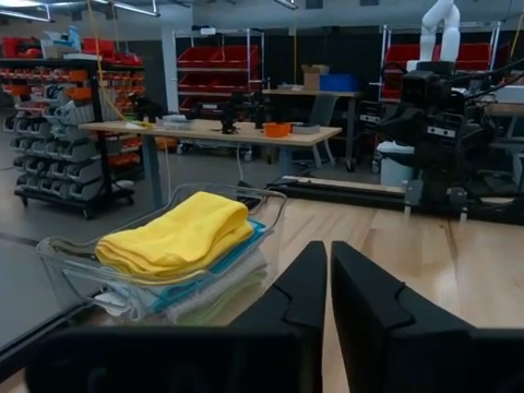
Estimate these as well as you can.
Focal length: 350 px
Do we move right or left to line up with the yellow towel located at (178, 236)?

Left.

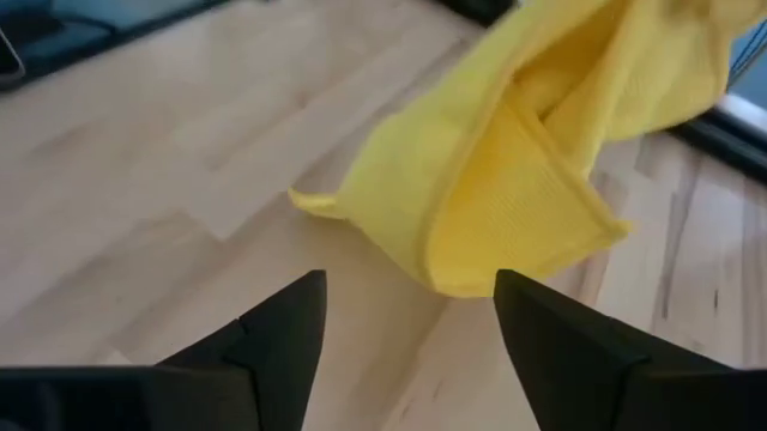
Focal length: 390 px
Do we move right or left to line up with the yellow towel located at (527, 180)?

Right.

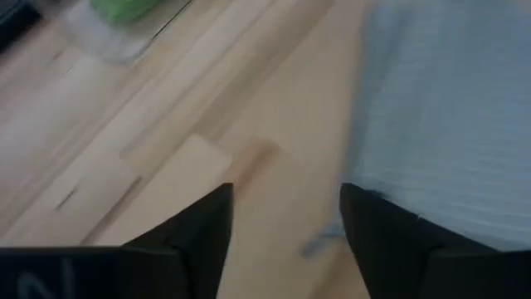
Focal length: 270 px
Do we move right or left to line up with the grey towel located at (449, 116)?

Right.

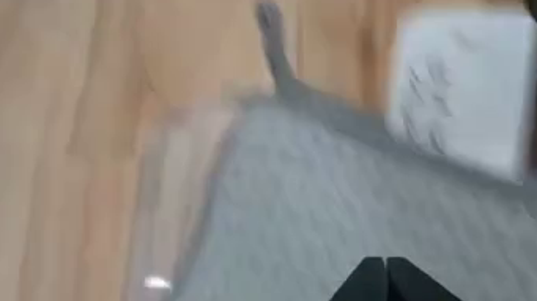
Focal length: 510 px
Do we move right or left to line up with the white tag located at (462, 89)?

Right.

